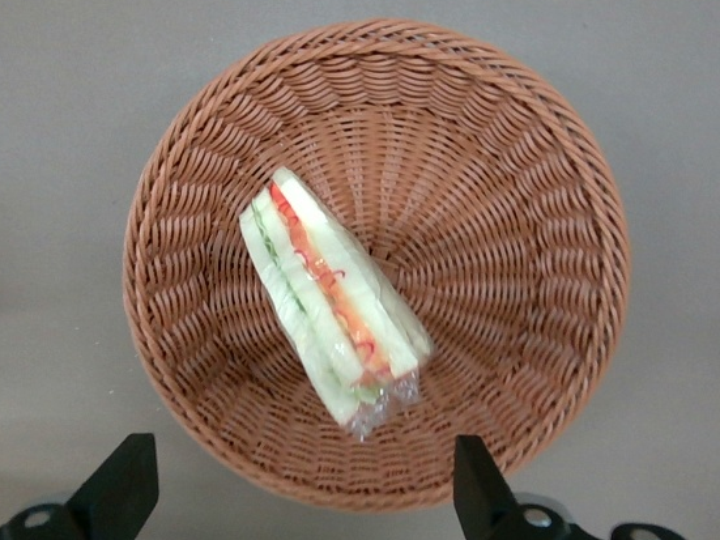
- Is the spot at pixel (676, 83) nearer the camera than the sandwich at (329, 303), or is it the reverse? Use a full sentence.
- From the camera's viewpoint, the closer of the spot at pixel (676, 83) and the sandwich at (329, 303) is the sandwich at (329, 303).
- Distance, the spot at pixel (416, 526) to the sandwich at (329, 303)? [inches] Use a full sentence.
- The sandwich at (329, 303) lies at a distance from the spot at pixel (416, 526) of about 9.5 inches.
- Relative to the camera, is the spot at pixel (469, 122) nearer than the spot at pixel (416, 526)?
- Yes
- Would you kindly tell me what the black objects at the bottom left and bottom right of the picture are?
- They appear to be the two fingers of the gripper.
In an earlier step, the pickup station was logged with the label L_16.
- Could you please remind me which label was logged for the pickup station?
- It was L_16.
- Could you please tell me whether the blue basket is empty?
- The basket is actually a reddish-brown colour, and it isn't empty, as there is a wrapped item inside.
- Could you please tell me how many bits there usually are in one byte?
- Eight bits.
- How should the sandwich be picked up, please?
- Please grip it gently across its sides so that the soft bread isn't squashed and the wrapper isn't torn.
